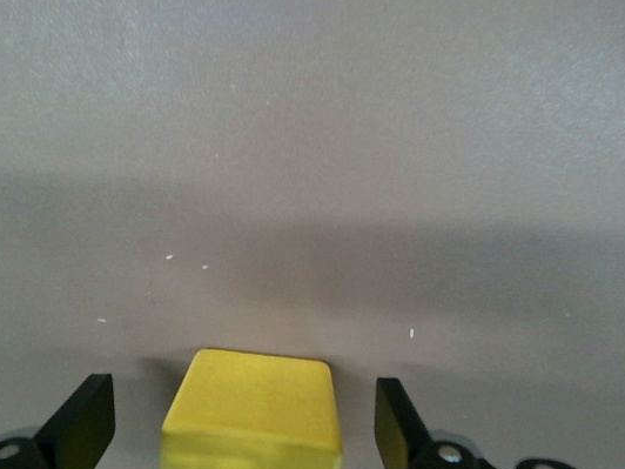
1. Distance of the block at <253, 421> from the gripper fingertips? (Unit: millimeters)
44 mm
